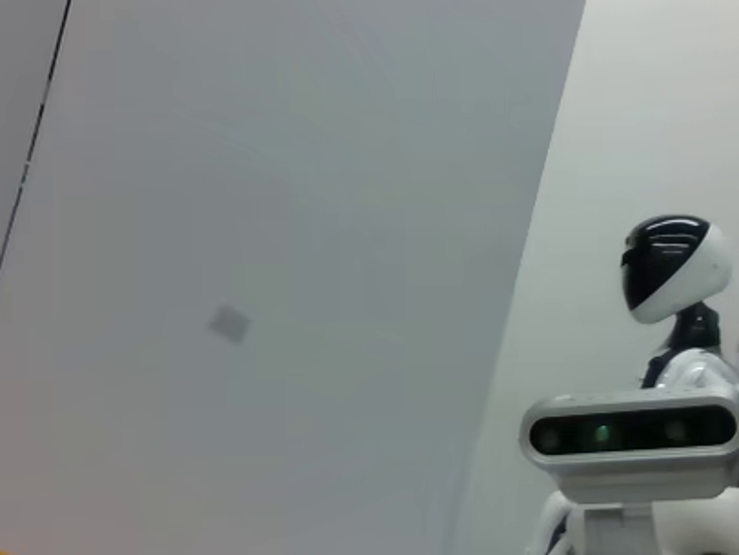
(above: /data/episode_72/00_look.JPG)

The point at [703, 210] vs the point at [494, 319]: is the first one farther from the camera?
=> yes
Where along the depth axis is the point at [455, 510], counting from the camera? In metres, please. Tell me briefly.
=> Depth: 0.845 m.
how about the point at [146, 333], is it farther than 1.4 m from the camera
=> no
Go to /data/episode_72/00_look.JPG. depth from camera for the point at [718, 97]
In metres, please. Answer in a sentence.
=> I'd estimate 2.636 m.
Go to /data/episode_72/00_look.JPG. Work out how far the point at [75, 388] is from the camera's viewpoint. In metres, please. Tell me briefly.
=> Looks like 0.881 m.
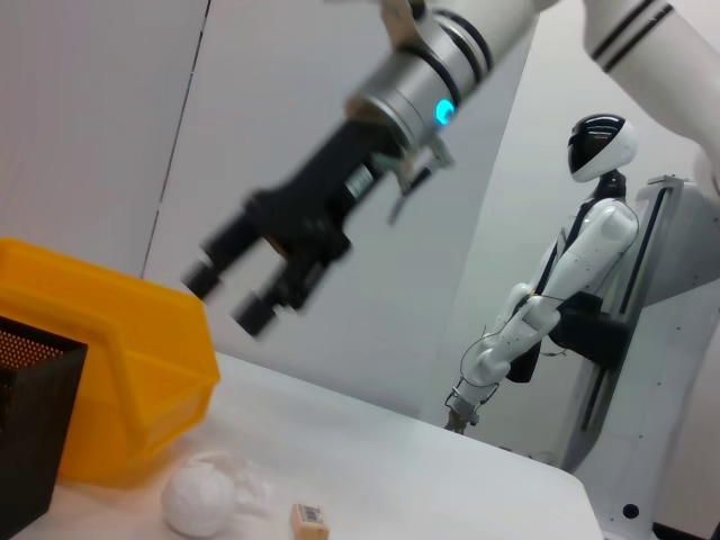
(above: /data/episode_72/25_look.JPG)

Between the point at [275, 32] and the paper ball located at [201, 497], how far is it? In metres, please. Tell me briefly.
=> About 0.623 m apart.
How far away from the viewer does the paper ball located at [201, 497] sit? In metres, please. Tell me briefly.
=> Around 0.457 m.
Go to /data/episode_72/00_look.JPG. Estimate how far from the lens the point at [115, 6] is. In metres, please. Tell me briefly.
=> 0.908 m or so.
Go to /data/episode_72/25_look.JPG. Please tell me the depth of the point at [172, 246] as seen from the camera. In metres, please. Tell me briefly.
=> Somewhere near 0.927 m.
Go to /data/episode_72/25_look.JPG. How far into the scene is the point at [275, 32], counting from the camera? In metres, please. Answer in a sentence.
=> I'd estimate 0.880 m.
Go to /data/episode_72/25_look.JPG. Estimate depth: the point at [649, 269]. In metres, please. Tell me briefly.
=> 2.091 m from the camera.
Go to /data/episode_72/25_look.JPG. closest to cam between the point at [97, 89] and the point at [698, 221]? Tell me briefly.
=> The point at [97, 89], by the look of it.
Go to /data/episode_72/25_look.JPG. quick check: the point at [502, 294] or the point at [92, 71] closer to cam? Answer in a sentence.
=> The point at [92, 71] is nearer the lens.
